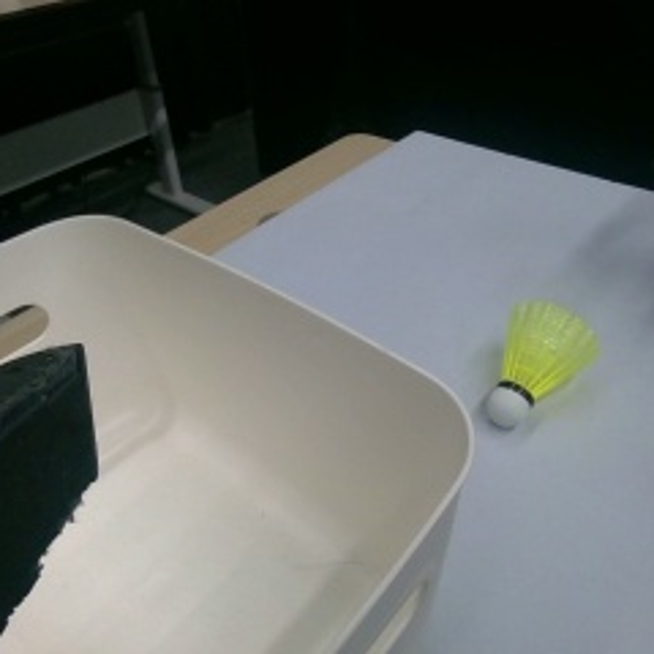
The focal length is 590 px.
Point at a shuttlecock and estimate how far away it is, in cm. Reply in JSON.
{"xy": [551, 341], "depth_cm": 38.6}
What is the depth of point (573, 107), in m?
0.726
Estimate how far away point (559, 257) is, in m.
0.541
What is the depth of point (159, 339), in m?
0.360
